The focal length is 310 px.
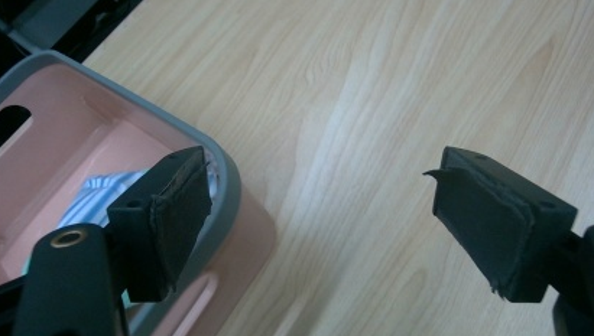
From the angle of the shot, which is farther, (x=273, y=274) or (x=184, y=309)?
(x=273, y=274)

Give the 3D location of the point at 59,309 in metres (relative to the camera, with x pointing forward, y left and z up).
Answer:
(0.051, 0.039, -0.023)

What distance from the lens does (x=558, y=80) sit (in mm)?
211

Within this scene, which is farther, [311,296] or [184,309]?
[311,296]

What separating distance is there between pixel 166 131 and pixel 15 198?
213 mm

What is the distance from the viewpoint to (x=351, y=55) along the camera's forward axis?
0.28 metres

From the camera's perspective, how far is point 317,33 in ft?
0.99

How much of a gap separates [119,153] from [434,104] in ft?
0.95

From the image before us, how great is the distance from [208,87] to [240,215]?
195 mm

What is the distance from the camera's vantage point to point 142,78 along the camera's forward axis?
35.8 cm

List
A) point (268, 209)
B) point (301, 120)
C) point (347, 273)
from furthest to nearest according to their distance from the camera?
1. point (301, 120)
2. point (268, 209)
3. point (347, 273)

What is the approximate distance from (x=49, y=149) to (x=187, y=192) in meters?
0.30

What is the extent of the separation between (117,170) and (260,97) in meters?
0.15

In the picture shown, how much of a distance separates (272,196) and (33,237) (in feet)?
0.78

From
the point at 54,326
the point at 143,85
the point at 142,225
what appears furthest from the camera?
the point at 143,85

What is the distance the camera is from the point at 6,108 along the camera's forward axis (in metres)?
0.29

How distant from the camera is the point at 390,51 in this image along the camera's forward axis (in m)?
0.27

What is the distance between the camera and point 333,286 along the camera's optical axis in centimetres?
19.7

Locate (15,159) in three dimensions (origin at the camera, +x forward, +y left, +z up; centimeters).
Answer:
(29.0, 26.0, 0.8)

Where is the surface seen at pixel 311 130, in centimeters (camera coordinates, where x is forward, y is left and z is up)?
(25.4, -1.2, 3.0)

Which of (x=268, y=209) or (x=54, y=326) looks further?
(x=268, y=209)

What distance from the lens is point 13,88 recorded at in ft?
0.89

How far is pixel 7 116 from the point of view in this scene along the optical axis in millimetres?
293
